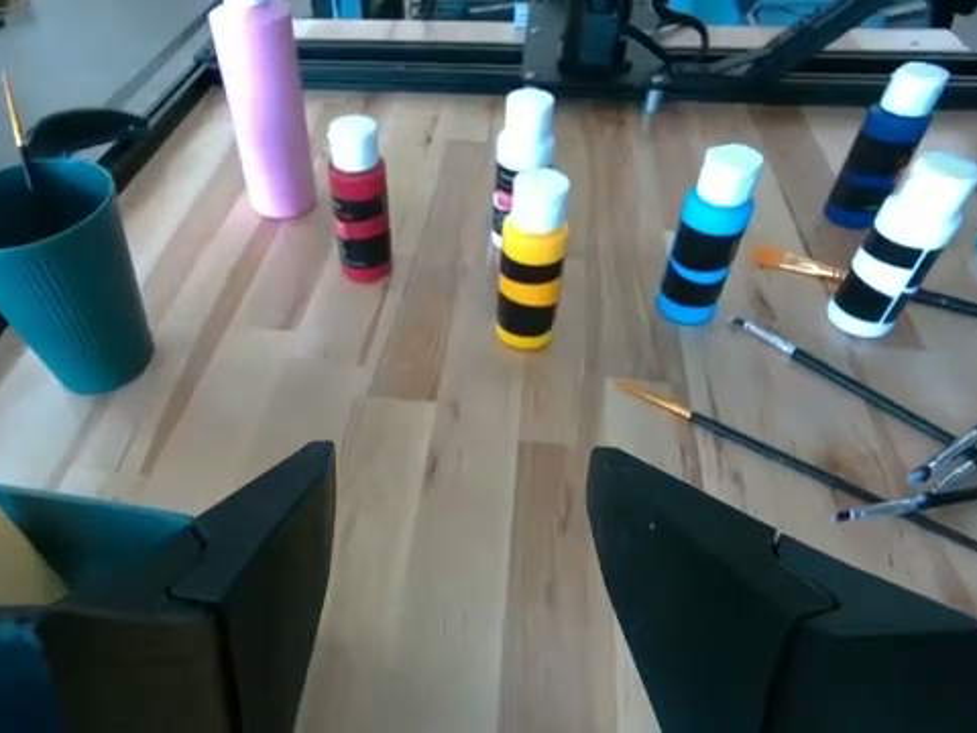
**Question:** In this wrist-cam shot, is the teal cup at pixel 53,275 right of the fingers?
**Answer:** no

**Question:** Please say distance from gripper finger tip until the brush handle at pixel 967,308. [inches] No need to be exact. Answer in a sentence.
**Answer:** The gap from the gripper tips to the brush handle at pixel 967,308 is around 16 in.

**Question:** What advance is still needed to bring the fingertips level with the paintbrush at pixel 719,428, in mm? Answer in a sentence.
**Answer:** Measured along the approach axis, the fingertips are short of the paintbrush at pixel 719,428 by 203 mm.

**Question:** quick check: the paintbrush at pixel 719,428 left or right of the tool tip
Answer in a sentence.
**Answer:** The side of the gripper that the paintbrush at pixel 719,428 is on is the right.

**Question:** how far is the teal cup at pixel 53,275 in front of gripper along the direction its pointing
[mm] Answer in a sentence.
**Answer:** The approach depth from the fingertips to the teal cup at pixel 53,275 is about 200 mm.

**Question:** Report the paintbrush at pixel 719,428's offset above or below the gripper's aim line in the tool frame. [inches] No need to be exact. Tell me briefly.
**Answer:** Move the gripper 3 in down.

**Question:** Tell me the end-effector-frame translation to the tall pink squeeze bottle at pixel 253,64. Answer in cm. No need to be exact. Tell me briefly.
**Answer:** It's 11 cm left, 10 cm up and 34 cm forward.

